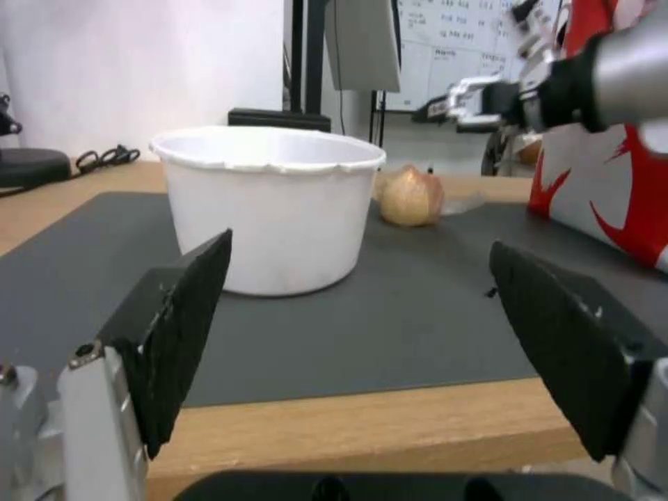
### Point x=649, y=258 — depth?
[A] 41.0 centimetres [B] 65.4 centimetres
[A] 41.0 centimetres

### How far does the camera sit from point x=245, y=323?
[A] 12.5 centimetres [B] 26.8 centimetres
[B] 26.8 centimetres

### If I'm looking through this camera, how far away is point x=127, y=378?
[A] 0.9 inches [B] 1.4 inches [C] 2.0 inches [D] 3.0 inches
[D] 3.0 inches

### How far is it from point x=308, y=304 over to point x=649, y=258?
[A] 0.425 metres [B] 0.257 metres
[A] 0.425 metres

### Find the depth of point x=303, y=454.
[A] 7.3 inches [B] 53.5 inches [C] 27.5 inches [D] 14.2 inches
[A] 7.3 inches

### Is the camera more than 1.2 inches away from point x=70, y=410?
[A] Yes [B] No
[A] Yes

